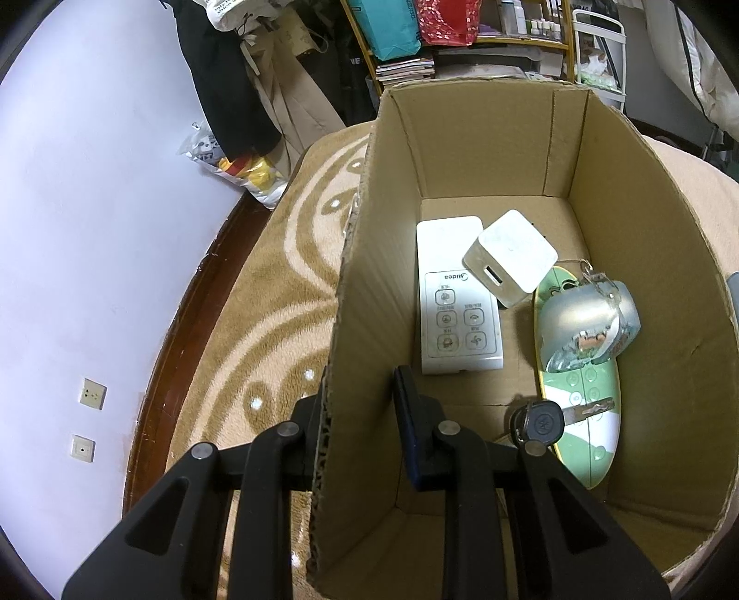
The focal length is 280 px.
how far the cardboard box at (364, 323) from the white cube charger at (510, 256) 9.9 cm
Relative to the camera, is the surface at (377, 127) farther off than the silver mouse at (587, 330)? yes
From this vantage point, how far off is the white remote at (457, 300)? Its depth is about 16.6 cm.
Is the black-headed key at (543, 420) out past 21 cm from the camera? no
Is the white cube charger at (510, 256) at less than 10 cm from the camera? no
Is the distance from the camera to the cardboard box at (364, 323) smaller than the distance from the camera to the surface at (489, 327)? yes
